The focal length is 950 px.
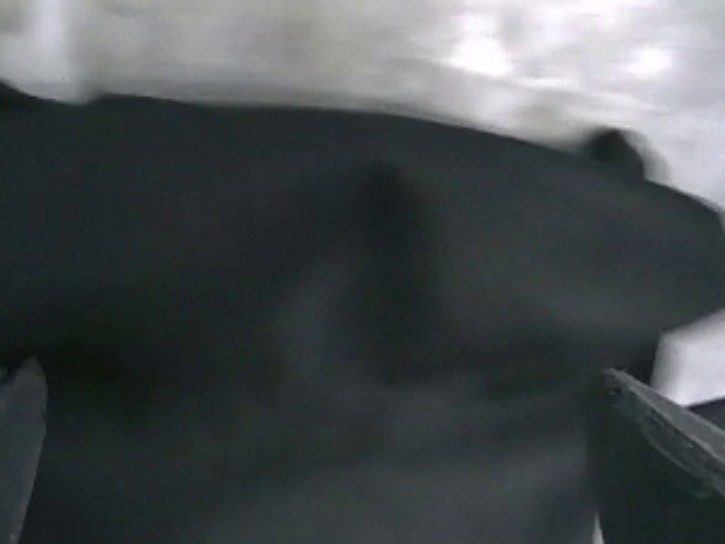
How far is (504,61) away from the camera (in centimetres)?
24.8

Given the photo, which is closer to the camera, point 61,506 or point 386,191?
point 61,506

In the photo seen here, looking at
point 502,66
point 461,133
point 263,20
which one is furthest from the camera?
point 502,66

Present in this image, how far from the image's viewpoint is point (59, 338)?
175mm

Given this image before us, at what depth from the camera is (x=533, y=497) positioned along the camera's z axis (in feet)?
0.90

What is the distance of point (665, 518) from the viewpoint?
0.369 feet

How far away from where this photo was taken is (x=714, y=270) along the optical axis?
27.5 cm

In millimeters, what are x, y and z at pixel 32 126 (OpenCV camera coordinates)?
(-58, -26, 166)

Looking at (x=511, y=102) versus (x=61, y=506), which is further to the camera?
(x=511, y=102)

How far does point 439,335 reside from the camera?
0.23m

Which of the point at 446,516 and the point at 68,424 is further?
the point at 446,516

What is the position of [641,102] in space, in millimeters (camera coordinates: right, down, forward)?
(86, -52, 291)

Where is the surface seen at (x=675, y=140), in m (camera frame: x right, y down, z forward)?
(0.103, -0.043, 0.310)

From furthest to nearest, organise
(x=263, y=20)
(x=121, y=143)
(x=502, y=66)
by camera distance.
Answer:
(x=502, y=66) > (x=263, y=20) > (x=121, y=143)

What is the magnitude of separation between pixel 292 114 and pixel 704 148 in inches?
7.22

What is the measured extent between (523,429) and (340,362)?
0.07 metres

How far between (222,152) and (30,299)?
4.7cm

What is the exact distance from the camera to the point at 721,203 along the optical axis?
1.130 ft

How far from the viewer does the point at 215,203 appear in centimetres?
18.5

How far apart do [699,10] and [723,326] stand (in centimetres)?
13.7

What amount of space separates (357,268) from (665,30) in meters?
0.14

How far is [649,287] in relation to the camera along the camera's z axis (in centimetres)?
26.3

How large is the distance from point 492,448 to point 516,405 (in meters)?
0.01
